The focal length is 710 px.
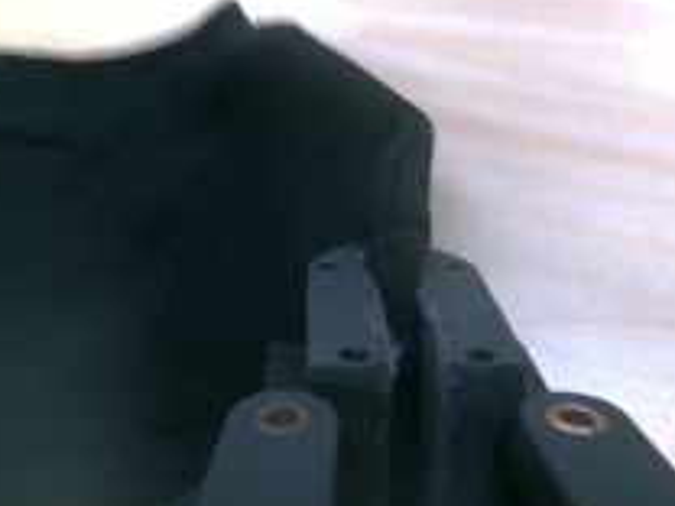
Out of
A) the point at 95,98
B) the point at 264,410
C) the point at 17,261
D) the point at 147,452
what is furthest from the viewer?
the point at 95,98

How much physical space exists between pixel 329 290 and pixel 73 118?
8.3 cm

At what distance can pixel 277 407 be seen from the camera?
72mm

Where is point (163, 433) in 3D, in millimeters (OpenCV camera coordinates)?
(-26, 27, 106)

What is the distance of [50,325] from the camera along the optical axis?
11.9 centimetres

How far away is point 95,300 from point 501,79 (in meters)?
0.09

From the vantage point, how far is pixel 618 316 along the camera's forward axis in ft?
0.41

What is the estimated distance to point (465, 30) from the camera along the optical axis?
0.16 m

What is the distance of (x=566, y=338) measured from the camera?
0.410ft

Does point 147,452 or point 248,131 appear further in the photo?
point 248,131

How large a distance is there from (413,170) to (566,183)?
3.6 cm

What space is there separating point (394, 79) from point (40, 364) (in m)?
0.09

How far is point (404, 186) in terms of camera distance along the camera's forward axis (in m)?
0.12

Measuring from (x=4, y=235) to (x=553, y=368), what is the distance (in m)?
0.10

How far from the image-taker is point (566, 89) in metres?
0.15

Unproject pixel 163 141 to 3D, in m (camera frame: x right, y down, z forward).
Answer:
(-0.034, -0.022, 0.139)

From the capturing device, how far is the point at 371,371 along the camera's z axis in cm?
7.7

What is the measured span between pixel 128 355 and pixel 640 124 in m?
0.11

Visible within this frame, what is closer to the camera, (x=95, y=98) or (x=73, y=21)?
(x=95, y=98)

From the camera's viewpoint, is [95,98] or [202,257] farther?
[95,98]

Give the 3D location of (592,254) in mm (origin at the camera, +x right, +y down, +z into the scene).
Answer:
(47, 0, 131)

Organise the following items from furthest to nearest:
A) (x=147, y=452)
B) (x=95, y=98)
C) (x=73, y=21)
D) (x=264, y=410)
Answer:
(x=73, y=21), (x=95, y=98), (x=147, y=452), (x=264, y=410)

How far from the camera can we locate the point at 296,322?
0.366 feet
